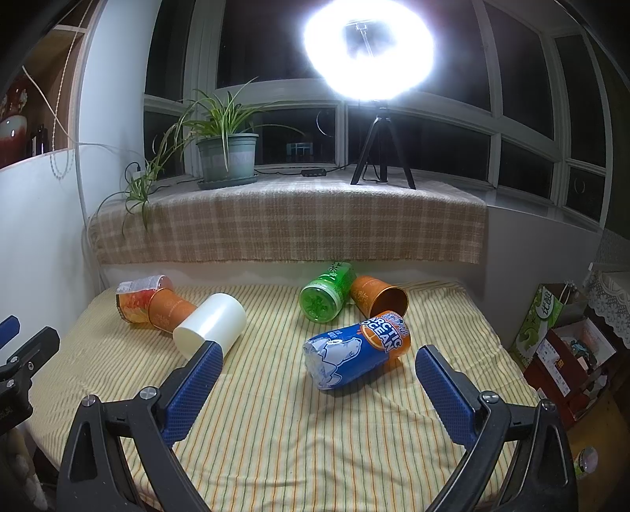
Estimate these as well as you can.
* **depth reading for the point at (377, 290) (millimeters):** 357
* **far object the blue Arctic Ocean bottle near (356, 355) vs the point at (236, 231):** point at (236, 231)
* **the blue Arctic Ocean bottle near (356, 355) ↔ the point at (279, 113) distance (millimeters):** 1175
* **the green bottle near (327, 294) observed depth (millimeters):** 356
* **depth reading for the point at (321, 109) (millimeters):** 987
* **range to the point at (299, 151) (millimeters):** 1095
* **distance camera to the point at (112, 323) (millimeters):** 349
* **the point at (169, 98) depth estimate (millimeters):** 740
